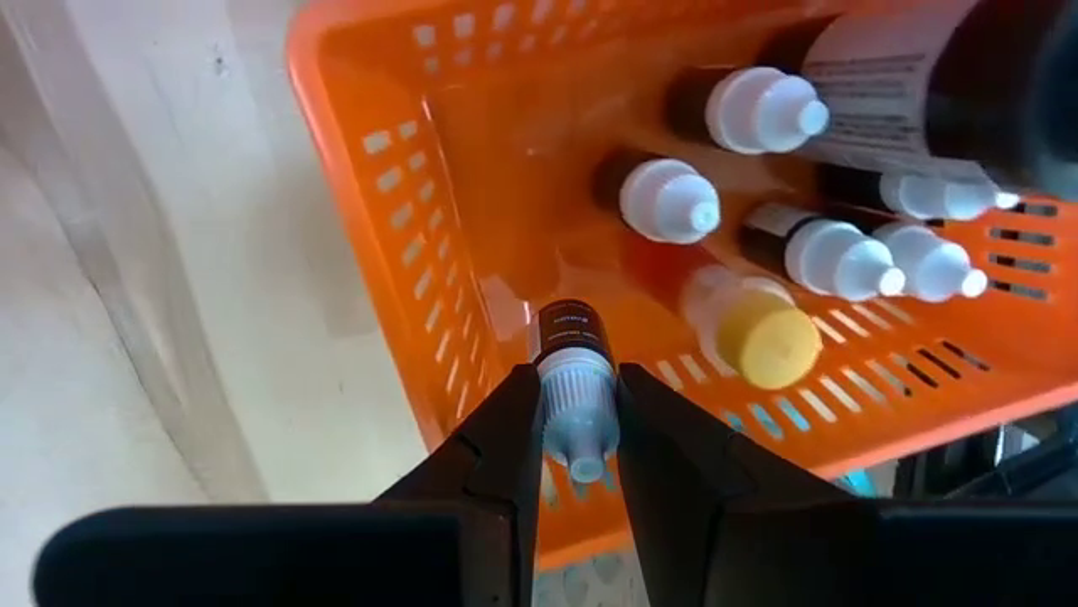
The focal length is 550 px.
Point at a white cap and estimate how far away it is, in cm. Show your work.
Position in the image: (765, 112)
Opposite edges: (706, 111), (827, 111)
Apparent size = 827 - 706 = 121 px
Real size ≈ 2.3 cm
Distance from the camera = focal length · real size / apparent size = 550 · 2.3 / 121 = 10.5 cm
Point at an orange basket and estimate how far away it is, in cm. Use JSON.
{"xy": [474, 98], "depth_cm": 13.5}
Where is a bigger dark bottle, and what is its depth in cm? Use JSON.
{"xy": [940, 75], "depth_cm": 8.7}
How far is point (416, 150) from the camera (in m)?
0.122
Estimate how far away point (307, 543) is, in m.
0.035
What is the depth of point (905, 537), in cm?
3.5
